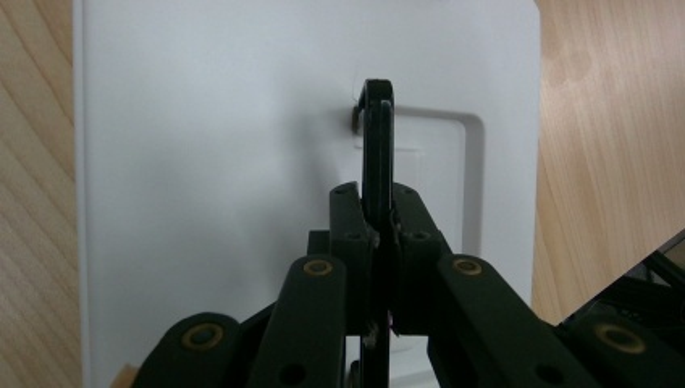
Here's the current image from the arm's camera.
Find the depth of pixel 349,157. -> The camera is 13.7 centimeters from pixel 349,157.
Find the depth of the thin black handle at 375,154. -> The camera is 8.9 centimeters from the thin black handle at 375,154.
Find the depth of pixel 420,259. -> The camera is 7.7 centimeters from pixel 420,259.
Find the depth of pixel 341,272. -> The camera is 7.0 centimeters from pixel 341,272.
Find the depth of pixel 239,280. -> The camera is 12.0 centimeters from pixel 239,280.
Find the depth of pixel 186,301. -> The camera is 11.2 centimeters from pixel 186,301.
